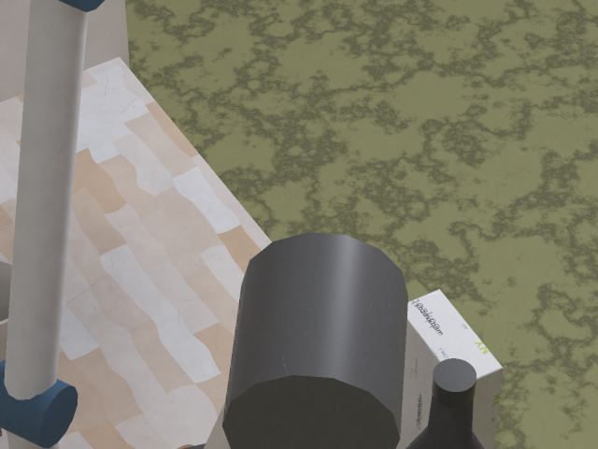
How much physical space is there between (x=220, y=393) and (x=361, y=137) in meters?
1.540

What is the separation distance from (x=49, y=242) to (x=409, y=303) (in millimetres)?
302

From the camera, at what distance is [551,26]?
344.0cm

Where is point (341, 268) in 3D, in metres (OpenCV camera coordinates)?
(0.025, 0.026, 1.176)

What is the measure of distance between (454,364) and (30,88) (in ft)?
1.142

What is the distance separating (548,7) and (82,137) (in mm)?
1668

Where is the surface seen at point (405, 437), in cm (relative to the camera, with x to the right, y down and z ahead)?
(8.8, 17.6, 164.7)

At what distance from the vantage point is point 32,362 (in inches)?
58.52

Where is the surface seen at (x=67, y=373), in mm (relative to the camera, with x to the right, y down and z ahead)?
(-204, 131, 1755)

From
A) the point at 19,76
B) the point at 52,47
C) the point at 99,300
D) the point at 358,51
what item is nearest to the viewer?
the point at 52,47

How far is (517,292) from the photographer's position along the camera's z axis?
3.008 metres

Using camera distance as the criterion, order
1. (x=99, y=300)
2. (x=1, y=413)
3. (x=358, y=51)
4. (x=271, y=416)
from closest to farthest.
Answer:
(x=271, y=416) → (x=1, y=413) → (x=99, y=300) → (x=358, y=51)

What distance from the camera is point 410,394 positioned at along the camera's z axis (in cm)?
160.3

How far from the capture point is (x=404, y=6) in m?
3.477

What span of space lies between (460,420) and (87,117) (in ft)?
2.395

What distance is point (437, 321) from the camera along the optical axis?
155.3 cm

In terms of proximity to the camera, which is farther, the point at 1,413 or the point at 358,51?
the point at 358,51

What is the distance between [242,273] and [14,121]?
309 mm

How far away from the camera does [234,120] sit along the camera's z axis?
3.272 meters

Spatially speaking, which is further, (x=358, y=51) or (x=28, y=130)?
(x=358, y=51)

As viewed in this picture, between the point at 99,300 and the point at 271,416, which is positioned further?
the point at 99,300

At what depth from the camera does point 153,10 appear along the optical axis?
11.371 feet

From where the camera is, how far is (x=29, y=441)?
5.035 ft
